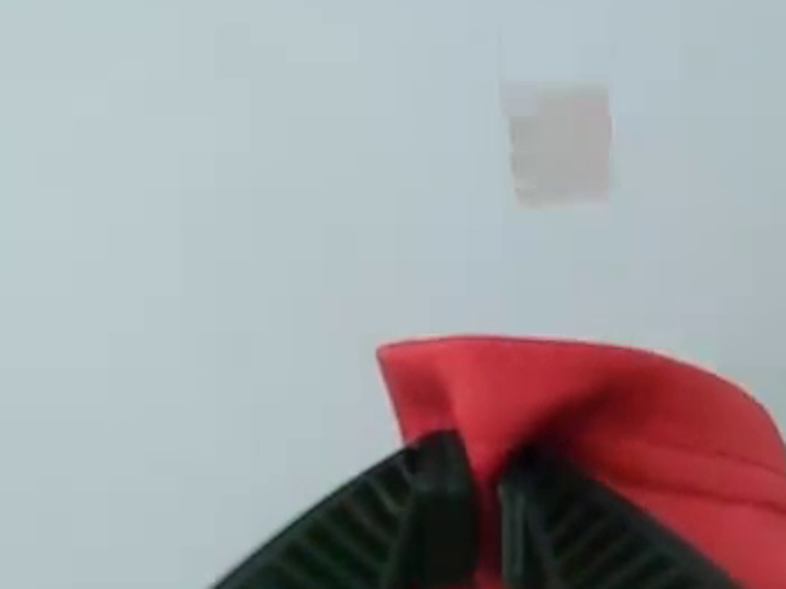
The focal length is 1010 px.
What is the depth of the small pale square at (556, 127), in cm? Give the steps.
Real size: about 6.8 cm
Endpoints: (554, 85), (562, 203)
Size in pixels = sqrt((562 - 554)^2 + (203 - 85)^2) = 118 px
Distance from the camera = focal length * real size / size in pixels = 1010 * 6.8 / 118 = 58.2 cm
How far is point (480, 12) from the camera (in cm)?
54.7
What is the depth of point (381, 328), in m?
0.570
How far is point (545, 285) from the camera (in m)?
0.594
